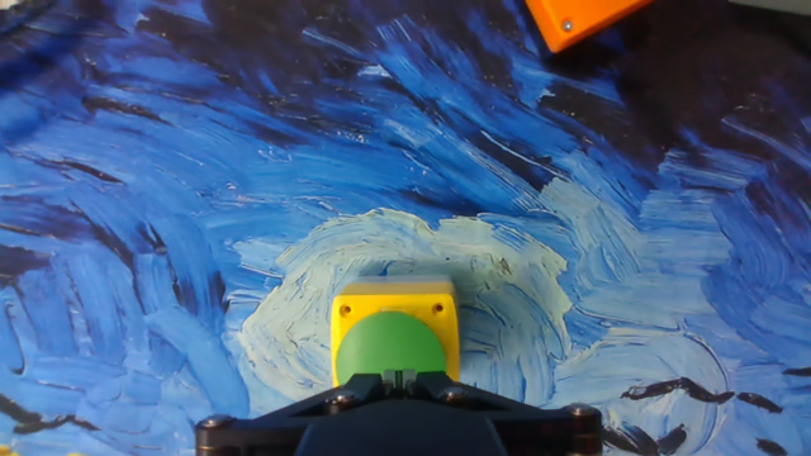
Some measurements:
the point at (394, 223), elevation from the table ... 0.0cm
